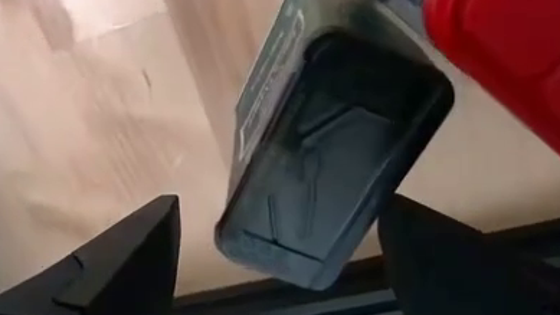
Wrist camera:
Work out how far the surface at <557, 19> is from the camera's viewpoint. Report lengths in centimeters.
8.2 cm or so.
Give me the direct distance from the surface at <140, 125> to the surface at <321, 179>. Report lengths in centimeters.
About 10.6 cm apart.
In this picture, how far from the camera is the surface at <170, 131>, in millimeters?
I'd estimate 181 mm.
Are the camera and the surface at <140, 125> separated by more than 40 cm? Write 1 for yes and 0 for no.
0
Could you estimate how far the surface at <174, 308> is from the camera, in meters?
Roughly 0.213 m.
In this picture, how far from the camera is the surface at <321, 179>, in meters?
Maybe 0.097 m.
